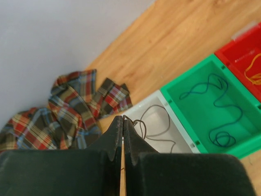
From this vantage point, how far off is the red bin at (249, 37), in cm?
32.7 cm.
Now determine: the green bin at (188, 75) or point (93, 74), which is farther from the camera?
Point (93, 74), by depth.
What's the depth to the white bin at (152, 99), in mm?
I'd say 360 mm.
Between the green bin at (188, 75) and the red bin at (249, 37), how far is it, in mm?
It's about 126 mm.
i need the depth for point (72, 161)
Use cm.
Roughly 3.2 cm.
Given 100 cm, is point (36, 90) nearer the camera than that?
yep
